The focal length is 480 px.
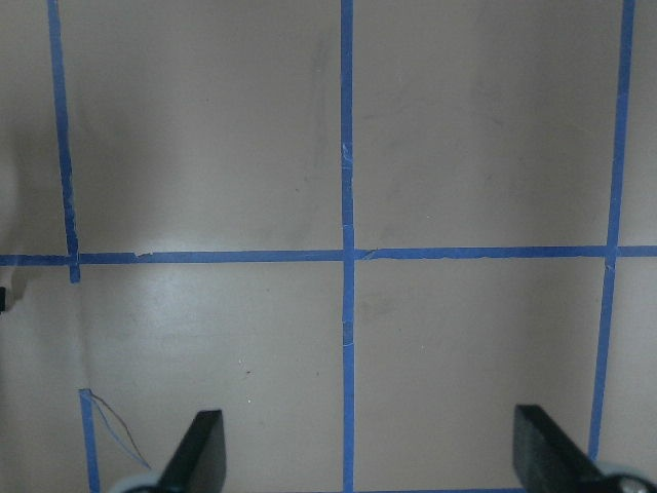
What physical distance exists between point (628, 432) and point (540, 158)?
0.282m

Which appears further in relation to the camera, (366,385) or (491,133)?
(366,385)

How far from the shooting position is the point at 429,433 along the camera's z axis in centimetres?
45.7

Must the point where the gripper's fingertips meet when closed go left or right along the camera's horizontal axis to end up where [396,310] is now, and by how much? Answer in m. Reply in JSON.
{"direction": "right", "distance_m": 0.049}

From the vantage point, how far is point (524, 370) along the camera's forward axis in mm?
448

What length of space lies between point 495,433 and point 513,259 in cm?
17.1

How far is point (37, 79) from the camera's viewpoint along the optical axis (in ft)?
1.315

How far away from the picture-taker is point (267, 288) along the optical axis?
0.433 meters

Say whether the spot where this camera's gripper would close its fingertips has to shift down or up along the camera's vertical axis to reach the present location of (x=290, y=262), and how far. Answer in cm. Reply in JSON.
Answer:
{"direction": "up", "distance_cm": 4.3}

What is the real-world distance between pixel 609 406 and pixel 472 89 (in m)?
0.325

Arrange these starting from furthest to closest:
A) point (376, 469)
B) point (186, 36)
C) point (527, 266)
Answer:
1. point (376, 469)
2. point (527, 266)
3. point (186, 36)

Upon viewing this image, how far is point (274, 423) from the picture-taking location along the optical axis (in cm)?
45.4

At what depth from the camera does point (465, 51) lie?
40.2 cm

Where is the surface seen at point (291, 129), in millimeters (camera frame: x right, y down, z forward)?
(-34, -100, 410)

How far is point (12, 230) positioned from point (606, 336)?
54.7 cm

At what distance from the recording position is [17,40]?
39.6 centimetres

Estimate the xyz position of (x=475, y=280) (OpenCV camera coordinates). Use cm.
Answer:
(13.2, 3.1, 43.4)

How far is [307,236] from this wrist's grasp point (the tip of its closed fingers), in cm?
27.5

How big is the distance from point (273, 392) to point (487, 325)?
20.8 cm

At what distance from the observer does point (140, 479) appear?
461 mm

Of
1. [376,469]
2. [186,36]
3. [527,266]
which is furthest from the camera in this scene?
[376,469]

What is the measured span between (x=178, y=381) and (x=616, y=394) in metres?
0.415

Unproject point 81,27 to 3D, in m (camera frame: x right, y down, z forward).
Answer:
(-0.207, -0.182, 0.395)

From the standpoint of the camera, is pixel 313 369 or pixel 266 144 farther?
pixel 313 369

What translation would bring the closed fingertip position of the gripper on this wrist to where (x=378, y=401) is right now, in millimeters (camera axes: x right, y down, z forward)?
(33, 88, 291)

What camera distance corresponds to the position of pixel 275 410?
17.78 inches

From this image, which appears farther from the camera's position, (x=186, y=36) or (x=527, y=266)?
(x=527, y=266)
